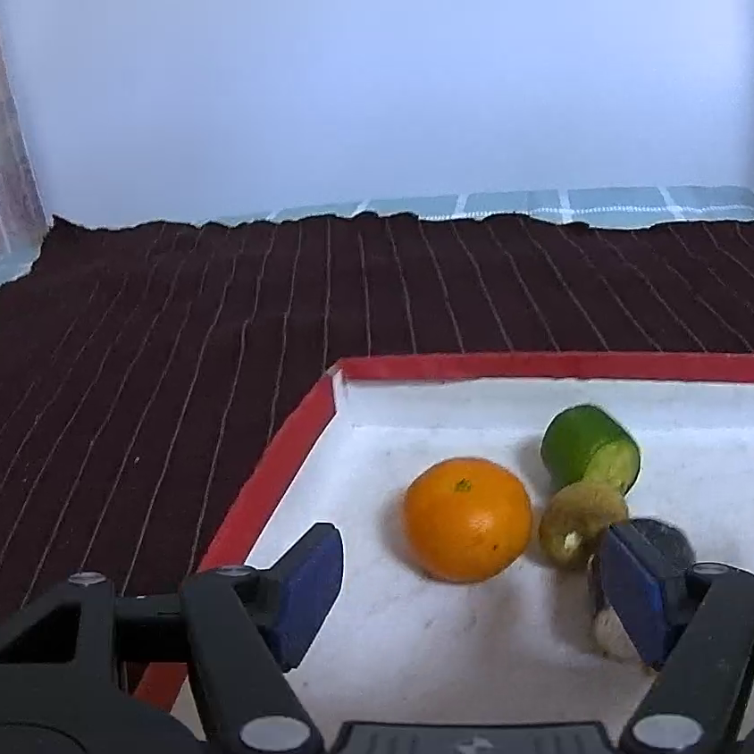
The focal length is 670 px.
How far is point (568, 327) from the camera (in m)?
0.355
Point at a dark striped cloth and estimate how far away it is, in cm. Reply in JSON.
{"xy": [95, 429], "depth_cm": 30.5}
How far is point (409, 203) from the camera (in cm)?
56.4
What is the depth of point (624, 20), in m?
0.676
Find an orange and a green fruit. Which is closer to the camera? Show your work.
Orange: pixel (467, 509), depth ≈ 20.2 cm
Green fruit: pixel (586, 445), depth ≈ 22.7 cm
Compare the depths: 20.2 < 22.7
Closer to the camera: orange
